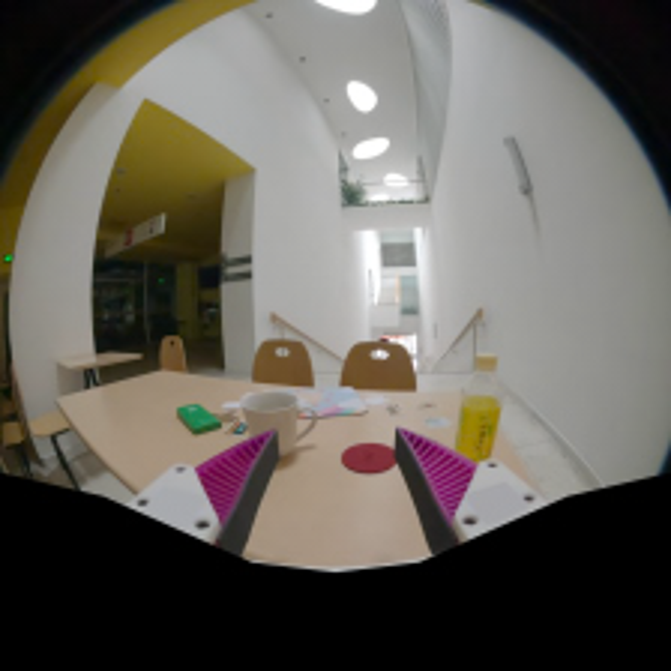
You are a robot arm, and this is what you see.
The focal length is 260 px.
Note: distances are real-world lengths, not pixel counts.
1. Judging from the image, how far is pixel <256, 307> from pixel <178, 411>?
about 3.96m
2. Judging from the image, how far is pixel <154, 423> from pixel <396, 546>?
about 0.54m
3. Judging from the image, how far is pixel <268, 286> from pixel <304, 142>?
about 3.59m
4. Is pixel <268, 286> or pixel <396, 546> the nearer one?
pixel <396, 546>
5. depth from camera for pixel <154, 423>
about 0.46m
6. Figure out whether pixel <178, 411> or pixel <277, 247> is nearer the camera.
pixel <178, 411>
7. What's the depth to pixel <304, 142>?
about 4.78m
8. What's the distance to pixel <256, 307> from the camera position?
about 4.27m
